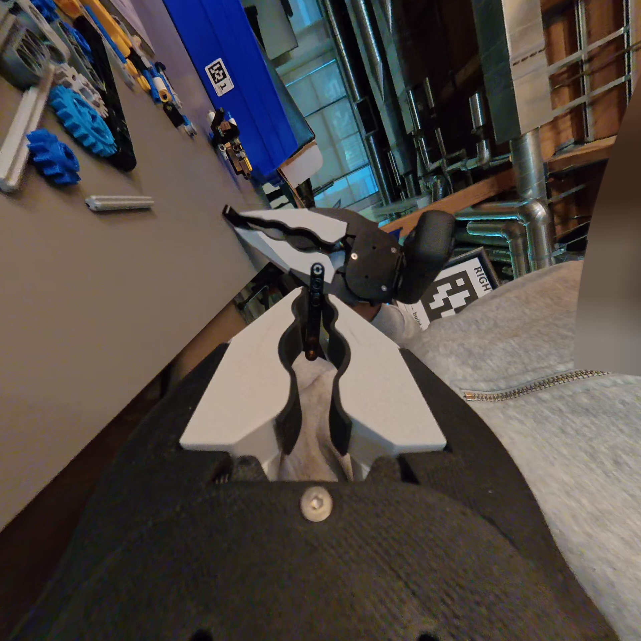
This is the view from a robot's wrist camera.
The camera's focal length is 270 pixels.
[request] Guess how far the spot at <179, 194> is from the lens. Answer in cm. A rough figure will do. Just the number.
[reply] 17
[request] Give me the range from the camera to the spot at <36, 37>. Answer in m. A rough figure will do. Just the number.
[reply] 0.09
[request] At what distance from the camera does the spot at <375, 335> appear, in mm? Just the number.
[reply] 100
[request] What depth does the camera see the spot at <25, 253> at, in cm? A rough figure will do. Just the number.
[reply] 7
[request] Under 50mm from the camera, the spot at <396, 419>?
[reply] No.
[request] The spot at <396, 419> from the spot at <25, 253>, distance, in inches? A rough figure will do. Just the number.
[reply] 4
